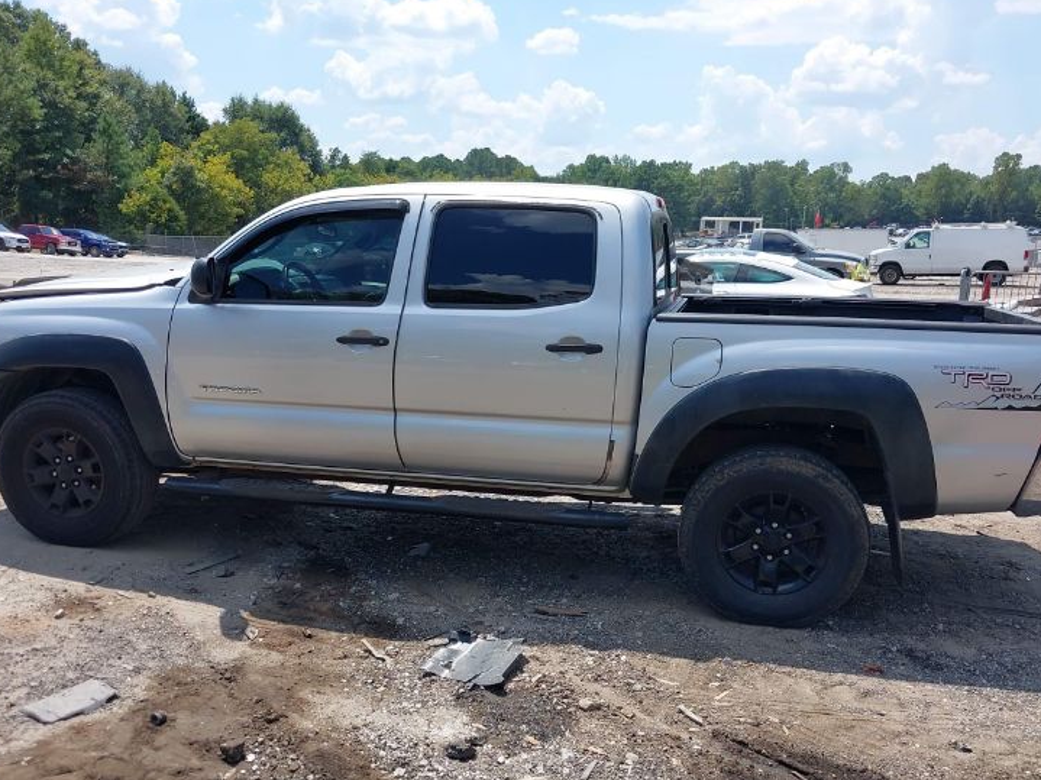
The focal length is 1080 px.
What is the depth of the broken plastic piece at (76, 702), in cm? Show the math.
Endpoints: (31, 719), (112, 687)
True span ≈ 34.7 cm
Apparent span = √((112 - 31)² + (719 - 687)²) = 87 px
Distance from the camera = focal length · true span / apparent span = 1080 · 34.7 / 87 = 430.8 cm
